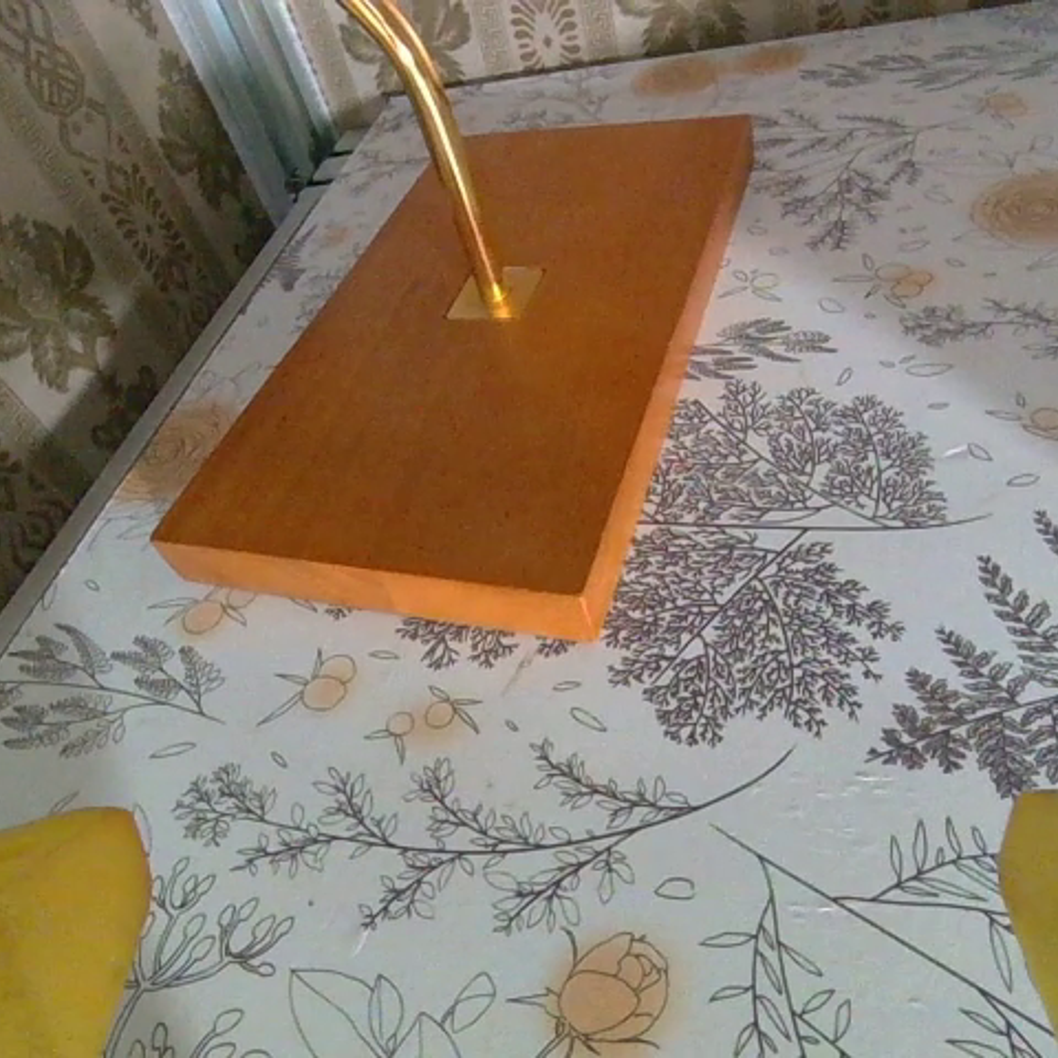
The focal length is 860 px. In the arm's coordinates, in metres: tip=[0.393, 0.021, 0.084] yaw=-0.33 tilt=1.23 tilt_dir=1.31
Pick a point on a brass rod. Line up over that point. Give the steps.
Brass rod: at (433, 133)
Where the gripper would land: (652, 1015)
Error right in the image ≈ -0.031 m
Error up in the image ≈ 0.186 m
Image right, in the arm's axes = (cos(yaw), sin(yaw)) = (cos(-0.33), sin(-0.33)) = (0.946, -0.324)
Image up, in the arm's axes = (-sin(yaw), cos(yaw)) = (0.324, 0.946)
Move = error right × image right + error up × image up = -0.031 × (0.946, -0.324) + 0.186 × (0.324, 0.946) = (0.031, 0.186) m
Goal = tip + move = (0.393, 0.021) + (0.031, 0.186) = (0.424, 0.207) m
Length of the move = √(0.031² + 0.186²) = 0.189 m
Lined up to begin with (within 0.02 m)? 0.189 ≥ 0.02, so no
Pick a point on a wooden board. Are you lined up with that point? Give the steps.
Wooden board: at (437, 397)
Where the gripper would land: (652, 1015)
Error right in the image ≈ -0.043 m
Error up in the image ≈ 0.147 m
Image right, in the arm's axes = (cos(yaw), sin(yaw)) = (cos(-0.33), sin(-0.33)) = (0.946, -0.324)
Image up, in the arm's axes = (-sin(yaw), cos(yaw)) = (0.324, 0.946)
Move = error right × image right + error up × image up = -0.043 × (0.946, -0.324) + 0.147 × (0.324, 0.946) = (0.007, 0.153) m
Goal = tip + move = (0.393, 0.021) + (0.007, 0.153) = (0.400, 0.174) m
Length of the move = √(0.007² + 0.153²) = 0.153 m
Lined up (within 0.02 m)? 0.153 ≥ 0.02, so no
